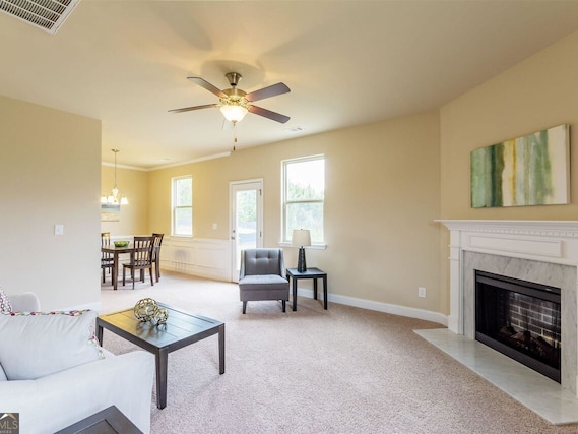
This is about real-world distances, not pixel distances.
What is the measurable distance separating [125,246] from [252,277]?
3141 mm

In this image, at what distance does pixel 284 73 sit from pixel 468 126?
208 centimetres

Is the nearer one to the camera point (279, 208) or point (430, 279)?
point (430, 279)

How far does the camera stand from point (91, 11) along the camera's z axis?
1.91 meters

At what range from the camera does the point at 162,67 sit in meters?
2.59

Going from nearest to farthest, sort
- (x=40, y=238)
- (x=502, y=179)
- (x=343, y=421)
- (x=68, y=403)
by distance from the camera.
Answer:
(x=68, y=403) < (x=343, y=421) < (x=502, y=179) < (x=40, y=238)

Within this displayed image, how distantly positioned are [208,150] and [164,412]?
190 inches

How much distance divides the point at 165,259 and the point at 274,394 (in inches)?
236

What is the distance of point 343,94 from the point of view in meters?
3.21

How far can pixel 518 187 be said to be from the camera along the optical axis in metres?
2.63

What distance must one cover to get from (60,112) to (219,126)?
2011 mm

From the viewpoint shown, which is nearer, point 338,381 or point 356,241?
point 338,381

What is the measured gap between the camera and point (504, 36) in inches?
88.9

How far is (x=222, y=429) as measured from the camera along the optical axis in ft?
5.84

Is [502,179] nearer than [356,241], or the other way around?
[502,179]

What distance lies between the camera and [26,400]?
100cm

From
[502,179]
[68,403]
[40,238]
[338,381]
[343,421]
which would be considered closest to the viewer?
[68,403]

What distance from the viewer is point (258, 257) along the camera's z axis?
4.48 meters

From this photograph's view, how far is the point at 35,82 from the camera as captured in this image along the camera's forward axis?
9.44ft

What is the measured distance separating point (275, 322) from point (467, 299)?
2181 millimetres

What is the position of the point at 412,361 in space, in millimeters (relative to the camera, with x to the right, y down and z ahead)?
(1120, 1308, 2680)

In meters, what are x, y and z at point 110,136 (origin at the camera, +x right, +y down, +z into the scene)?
(-2.98, -1.34, 4.77)

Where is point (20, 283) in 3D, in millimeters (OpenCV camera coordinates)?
(-3135, 771, 3311)
